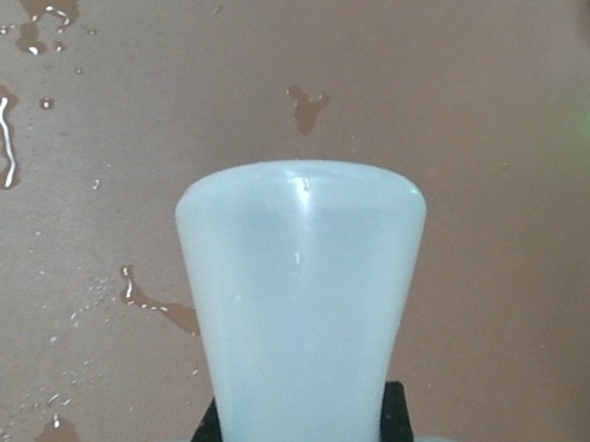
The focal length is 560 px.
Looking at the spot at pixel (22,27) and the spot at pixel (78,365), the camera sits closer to the spot at pixel (78,365).
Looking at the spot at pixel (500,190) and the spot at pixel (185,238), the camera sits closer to the spot at pixel (185,238).
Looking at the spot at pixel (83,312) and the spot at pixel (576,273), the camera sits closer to the spot at pixel (83,312).
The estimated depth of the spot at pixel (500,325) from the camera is forty centimetres.
